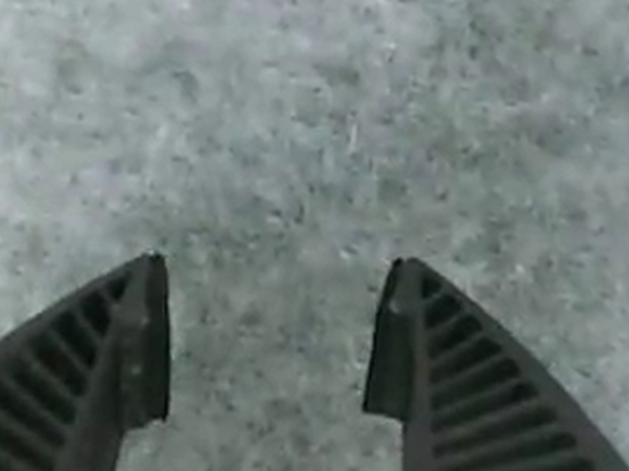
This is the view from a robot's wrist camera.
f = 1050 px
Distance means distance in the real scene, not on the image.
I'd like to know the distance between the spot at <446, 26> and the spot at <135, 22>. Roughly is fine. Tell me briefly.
About 0.04 m.

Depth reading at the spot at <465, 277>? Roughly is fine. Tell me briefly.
It's 0.15 m away.

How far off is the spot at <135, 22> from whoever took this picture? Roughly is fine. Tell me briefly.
The spot at <135, 22> sits about 0.13 m away.

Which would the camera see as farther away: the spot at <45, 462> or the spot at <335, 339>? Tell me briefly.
Looks like the spot at <335, 339>.

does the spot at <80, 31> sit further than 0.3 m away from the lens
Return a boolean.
False

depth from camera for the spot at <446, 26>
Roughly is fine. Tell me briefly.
Roughly 0.14 m from the viewpoint.

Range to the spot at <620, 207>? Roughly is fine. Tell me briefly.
It's roughly 0.15 m from the lens.

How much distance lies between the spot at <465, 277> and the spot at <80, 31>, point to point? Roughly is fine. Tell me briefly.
It's about 0.06 m.

